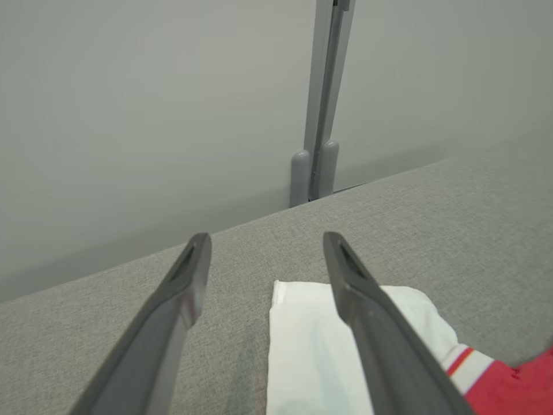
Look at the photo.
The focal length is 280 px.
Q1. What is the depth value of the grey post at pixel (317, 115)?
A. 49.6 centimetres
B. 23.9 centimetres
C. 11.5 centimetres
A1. A

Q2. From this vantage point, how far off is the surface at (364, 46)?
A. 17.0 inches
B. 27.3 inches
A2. A

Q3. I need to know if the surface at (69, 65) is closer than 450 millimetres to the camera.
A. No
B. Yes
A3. B

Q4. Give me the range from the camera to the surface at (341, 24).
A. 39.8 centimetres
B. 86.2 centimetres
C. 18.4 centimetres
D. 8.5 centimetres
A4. A

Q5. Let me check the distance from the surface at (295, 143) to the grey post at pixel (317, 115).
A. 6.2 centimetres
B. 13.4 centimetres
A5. A

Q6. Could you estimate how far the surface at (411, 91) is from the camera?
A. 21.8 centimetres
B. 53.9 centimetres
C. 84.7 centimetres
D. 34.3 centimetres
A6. B

